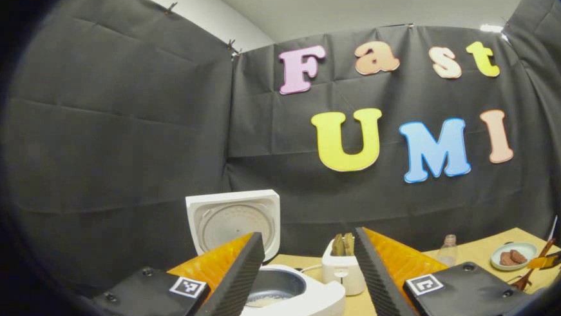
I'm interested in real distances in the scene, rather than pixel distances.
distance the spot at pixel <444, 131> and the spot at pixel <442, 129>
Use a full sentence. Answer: Going straight from the spot at pixel <444, 131> to the spot at pixel <442, 129> covers 0.7 inches.
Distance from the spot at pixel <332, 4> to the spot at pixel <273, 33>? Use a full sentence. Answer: Measured point to point, the spot at pixel <273, 33> and the spot at pixel <332, 4> are 47.5 inches apart.
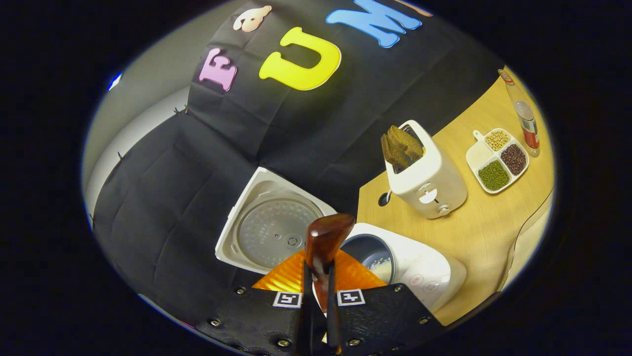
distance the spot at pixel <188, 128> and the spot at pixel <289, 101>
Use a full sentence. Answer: Going straight from the spot at pixel <188, 128> to the spot at pixel <289, 101> covers 30.6 inches.
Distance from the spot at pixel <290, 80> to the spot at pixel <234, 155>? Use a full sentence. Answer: Measured point to point, the spot at pixel <234, 155> and the spot at pixel <290, 80> are 24.2 inches apart.
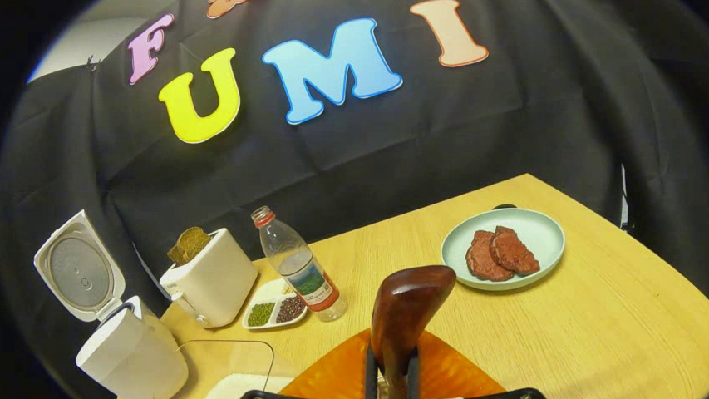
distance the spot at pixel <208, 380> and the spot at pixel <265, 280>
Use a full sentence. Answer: Going straight from the spot at pixel <208, 380> to the spot at pixel <265, 280> covers 12.4 inches.
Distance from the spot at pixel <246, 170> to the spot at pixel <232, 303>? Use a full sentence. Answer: Measured point to point, the spot at pixel <232, 303> and the spot at pixel <246, 170> are 18.1 inches apart.
